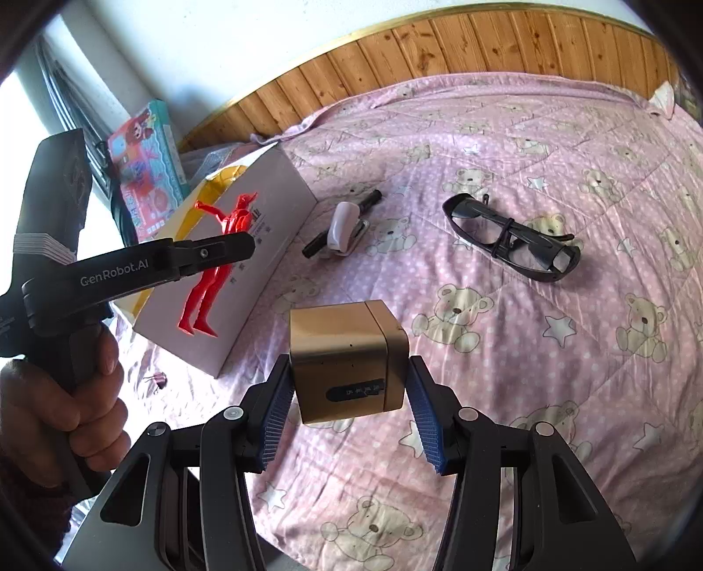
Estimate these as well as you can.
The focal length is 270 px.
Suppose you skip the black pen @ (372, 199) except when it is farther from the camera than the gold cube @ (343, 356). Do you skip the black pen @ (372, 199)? no
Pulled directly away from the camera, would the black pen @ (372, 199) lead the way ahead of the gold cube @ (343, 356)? yes
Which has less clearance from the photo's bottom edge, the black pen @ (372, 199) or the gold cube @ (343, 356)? the gold cube
